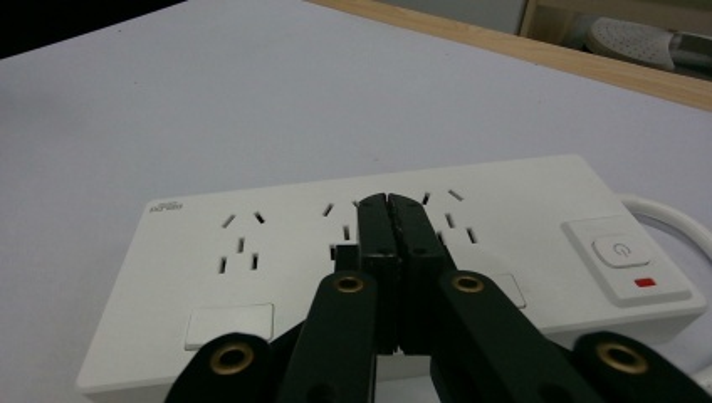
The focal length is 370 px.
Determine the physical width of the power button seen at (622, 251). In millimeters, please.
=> 19 millimeters.
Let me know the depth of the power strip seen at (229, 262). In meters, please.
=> 0.14 meters.
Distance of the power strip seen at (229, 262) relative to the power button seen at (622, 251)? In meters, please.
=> 0.15 meters.
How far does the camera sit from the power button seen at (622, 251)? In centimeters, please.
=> 14 centimeters.
